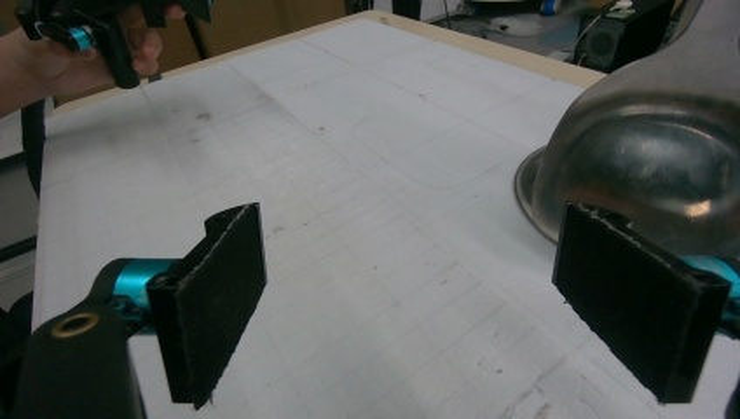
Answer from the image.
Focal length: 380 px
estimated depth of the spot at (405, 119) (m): 0.386
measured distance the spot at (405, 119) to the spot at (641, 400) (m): 0.292
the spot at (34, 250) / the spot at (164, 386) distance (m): 1.424
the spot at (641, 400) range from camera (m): 0.169
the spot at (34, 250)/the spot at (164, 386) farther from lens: spot at (34, 250)
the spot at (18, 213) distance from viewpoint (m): 1.399
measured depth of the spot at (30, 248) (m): 1.227
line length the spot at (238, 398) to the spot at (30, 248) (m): 1.467
